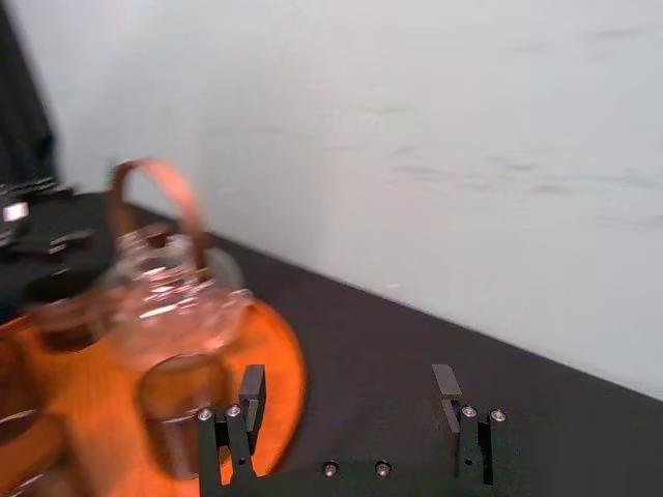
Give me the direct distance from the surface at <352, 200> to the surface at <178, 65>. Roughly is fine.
About 34 cm.

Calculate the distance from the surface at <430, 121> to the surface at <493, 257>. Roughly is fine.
About 14 cm.

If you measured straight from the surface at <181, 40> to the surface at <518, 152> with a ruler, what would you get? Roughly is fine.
About 48 cm.

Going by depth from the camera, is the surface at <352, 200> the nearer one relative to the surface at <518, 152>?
No.

